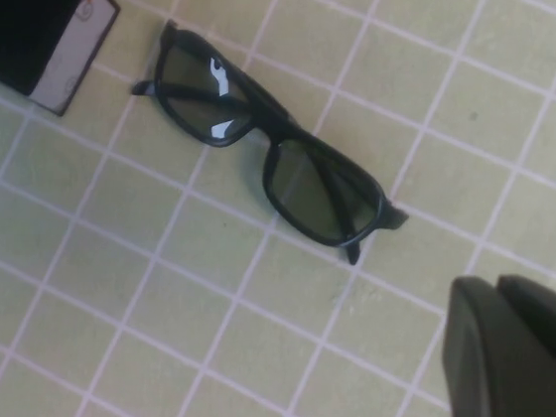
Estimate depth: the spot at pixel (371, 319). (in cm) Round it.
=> 30 centimeters
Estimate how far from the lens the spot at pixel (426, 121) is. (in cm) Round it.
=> 31 centimeters
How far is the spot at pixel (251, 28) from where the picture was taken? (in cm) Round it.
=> 32 centimeters
